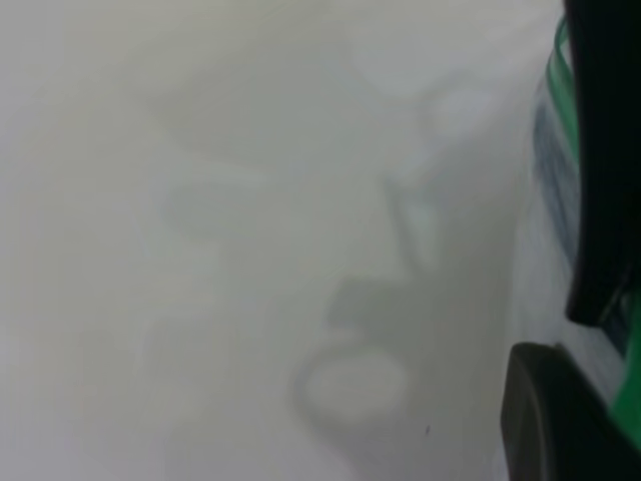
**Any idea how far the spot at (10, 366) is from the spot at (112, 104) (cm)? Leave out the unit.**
17.3

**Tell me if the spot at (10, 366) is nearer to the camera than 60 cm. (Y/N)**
Y.

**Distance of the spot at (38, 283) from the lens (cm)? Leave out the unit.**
34.4

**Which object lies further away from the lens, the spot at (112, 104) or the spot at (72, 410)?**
spot at (112, 104)

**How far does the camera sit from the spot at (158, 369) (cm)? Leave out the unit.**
31.1

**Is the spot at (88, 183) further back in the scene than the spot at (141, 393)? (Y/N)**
Y.

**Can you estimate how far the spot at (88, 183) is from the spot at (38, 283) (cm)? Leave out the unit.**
6.6

